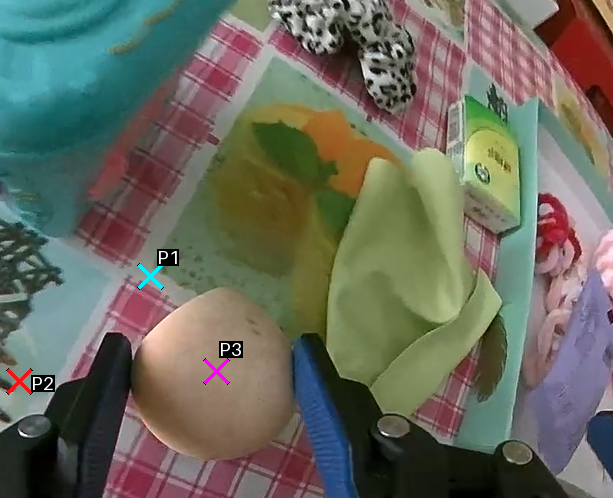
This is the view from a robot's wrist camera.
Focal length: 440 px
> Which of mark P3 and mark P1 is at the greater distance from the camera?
The more distant is mark P1.
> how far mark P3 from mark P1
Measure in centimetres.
5.0 centimetres or so.
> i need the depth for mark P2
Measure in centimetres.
Close to 10.8 centimetres.
